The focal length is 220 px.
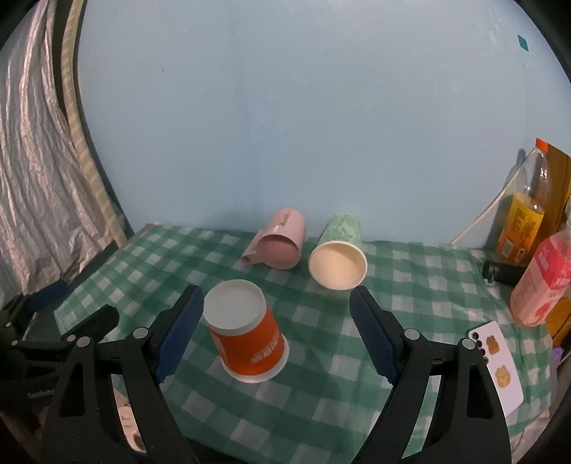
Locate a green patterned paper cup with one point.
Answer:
[339,255]

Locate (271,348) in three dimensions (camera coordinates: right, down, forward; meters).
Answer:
(-0.006, 0.118, 0.202)

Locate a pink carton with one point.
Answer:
(541, 282)

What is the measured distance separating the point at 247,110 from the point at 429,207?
1.222 ft

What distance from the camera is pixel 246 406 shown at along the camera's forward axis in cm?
19.0

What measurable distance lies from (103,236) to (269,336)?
66.4cm

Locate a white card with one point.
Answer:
[498,364]

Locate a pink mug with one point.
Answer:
[280,239]

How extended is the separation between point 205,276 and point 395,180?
1.230ft

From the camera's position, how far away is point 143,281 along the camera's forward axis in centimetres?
37.3

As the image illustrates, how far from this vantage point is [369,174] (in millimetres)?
346

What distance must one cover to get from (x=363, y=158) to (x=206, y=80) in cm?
31.6

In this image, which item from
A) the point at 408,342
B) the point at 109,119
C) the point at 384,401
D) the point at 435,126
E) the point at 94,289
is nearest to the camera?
the point at 408,342

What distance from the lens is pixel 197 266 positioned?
0.400 meters

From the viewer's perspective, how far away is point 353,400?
181mm

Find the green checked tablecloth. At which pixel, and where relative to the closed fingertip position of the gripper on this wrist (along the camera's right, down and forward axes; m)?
(410, 282), offset (0.218, 0.046, 0.180)

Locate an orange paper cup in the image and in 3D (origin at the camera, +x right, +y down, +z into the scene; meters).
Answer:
(248,341), at (-0.026, 0.097, 0.179)

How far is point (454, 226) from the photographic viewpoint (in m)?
0.338

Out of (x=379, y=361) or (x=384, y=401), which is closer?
(x=379, y=361)

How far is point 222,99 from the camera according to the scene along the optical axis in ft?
1.112

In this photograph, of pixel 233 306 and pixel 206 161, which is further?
pixel 206 161

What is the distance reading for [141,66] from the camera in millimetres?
320

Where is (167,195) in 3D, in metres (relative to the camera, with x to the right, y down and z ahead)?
(-0.278, -0.093, 0.504)
